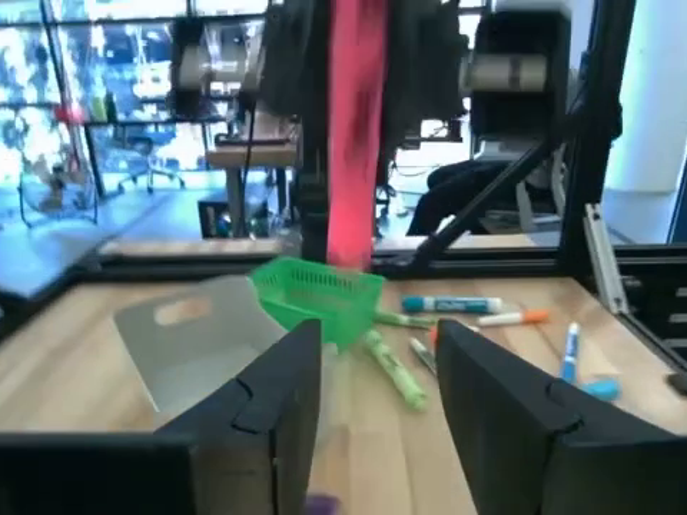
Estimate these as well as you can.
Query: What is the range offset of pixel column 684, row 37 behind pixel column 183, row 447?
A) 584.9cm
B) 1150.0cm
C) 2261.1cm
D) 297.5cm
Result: D
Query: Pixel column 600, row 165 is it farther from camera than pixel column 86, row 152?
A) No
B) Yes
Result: A
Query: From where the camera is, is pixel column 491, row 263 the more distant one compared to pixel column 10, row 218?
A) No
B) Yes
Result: A
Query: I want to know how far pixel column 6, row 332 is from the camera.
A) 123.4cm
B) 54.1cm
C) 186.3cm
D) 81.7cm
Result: B
